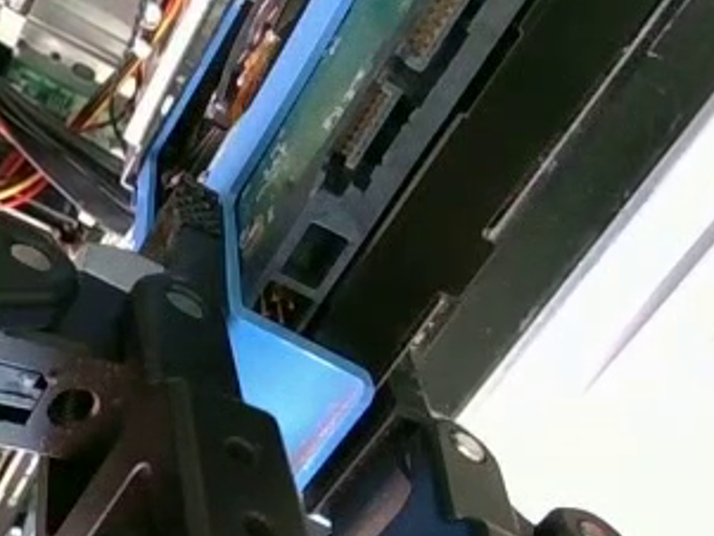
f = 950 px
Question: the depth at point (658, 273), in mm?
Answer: about 440 millimeters

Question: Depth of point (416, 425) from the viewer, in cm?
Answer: about 13 centimeters

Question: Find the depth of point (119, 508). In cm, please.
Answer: about 9 centimeters

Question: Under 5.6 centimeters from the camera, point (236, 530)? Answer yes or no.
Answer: no

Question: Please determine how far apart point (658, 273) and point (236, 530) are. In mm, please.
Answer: about 390 millimeters

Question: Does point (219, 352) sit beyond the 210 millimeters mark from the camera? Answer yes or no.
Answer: no

